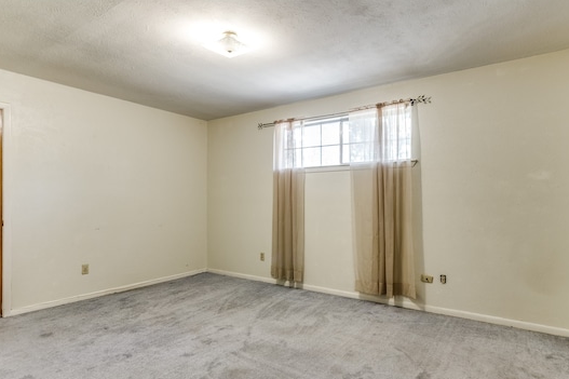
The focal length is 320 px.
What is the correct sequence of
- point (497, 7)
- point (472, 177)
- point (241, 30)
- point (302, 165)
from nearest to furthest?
point (497, 7)
point (241, 30)
point (472, 177)
point (302, 165)

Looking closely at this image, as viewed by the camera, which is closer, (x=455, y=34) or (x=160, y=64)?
(x=455, y=34)

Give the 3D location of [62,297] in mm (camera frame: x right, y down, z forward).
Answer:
(-2514, 1234, 3782)

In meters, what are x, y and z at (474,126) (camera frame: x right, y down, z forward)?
(1.88, -0.62, 3.07)

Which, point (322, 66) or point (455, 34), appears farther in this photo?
point (322, 66)

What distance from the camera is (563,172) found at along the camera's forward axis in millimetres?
2620

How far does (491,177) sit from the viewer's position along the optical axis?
295 cm

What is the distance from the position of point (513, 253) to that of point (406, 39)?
7.03 ft

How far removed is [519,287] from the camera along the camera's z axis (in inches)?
109

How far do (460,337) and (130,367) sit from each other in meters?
2.60

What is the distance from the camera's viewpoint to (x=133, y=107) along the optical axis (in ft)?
14.9

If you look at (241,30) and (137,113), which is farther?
(137,113)

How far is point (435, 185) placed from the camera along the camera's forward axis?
326cm

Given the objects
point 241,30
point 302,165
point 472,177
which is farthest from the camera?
point 302,165

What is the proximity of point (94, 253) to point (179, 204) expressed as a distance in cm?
134

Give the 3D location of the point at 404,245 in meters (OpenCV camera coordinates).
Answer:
(1.31, 0.61, 3.38)

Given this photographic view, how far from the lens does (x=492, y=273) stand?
114 inches

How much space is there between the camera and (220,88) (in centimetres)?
386

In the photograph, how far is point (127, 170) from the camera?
4.48 metres

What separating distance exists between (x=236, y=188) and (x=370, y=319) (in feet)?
9.38

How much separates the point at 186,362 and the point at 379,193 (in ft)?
8.10

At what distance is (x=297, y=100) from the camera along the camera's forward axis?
437cm

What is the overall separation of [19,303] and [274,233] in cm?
284
